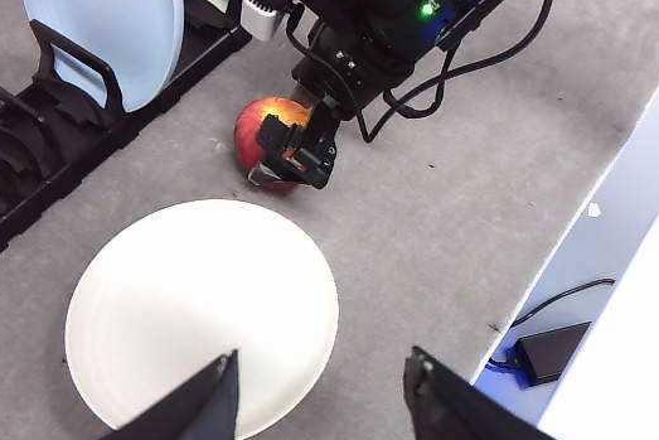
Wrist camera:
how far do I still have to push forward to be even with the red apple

The red apple: 35.8 cm.

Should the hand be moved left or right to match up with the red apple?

My answer: left.

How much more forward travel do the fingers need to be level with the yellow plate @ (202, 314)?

Looks like 28.7 cm.

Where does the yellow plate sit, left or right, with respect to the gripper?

Should be left.

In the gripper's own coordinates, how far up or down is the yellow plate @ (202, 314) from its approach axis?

You'd move 13.1 cm down.

